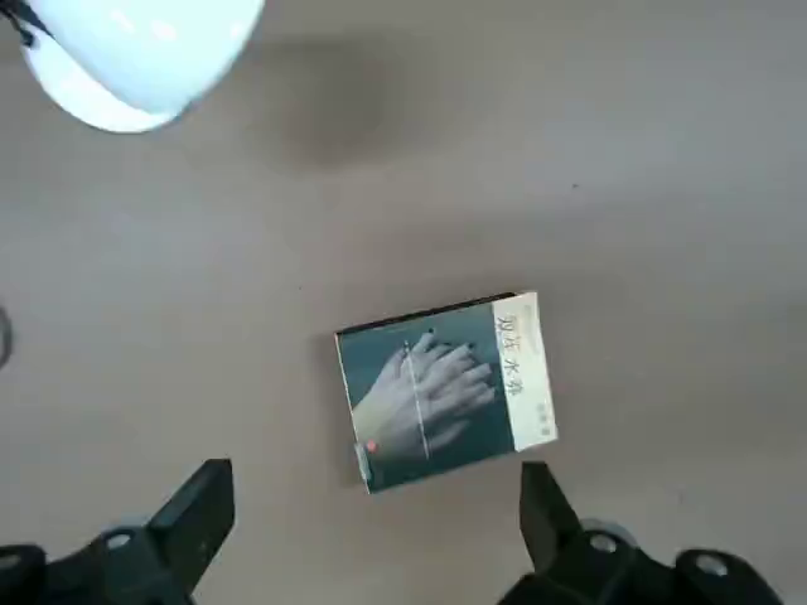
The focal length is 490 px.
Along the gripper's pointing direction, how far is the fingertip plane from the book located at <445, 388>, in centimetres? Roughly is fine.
Along the tool axis, the book located at <445, 388> sits beyond the tool tip by 33 centimetres.

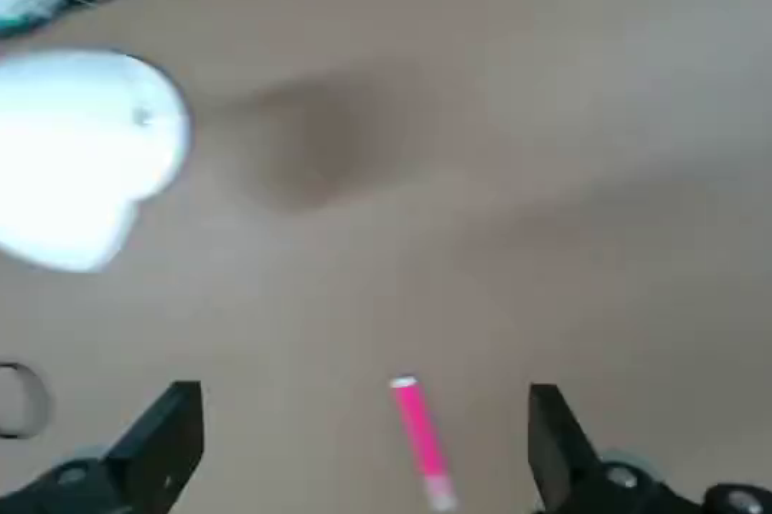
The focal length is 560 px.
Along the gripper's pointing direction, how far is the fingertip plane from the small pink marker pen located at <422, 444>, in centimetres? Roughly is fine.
Along the tool axis, the small pink marker pen located at <422, 444> sits beyond the tool tip by 35 centimetres.

